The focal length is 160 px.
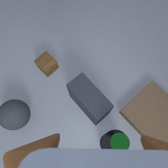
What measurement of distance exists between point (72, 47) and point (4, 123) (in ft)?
0.836

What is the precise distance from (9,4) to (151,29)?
438mm

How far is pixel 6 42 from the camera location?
46.0 cm

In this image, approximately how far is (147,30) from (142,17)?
4.6 centimetres

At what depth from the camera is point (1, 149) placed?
1.181ft

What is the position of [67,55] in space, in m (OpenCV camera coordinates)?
(-0.044, -0.079, 0.443)

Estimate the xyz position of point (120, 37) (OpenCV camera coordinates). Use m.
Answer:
(0.105, -0.133, 0.461)

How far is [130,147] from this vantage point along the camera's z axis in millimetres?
356

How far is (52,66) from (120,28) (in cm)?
23.2

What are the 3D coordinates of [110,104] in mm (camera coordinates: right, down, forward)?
(51, 39, 307)

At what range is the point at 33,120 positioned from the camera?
0.381 meters

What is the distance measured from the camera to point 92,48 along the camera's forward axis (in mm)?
449

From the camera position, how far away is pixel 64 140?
0.364 m

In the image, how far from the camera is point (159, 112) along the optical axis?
0.359 m

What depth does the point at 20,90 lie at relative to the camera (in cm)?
40.9

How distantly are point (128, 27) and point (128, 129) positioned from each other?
291mm

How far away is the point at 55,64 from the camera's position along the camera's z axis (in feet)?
1.320
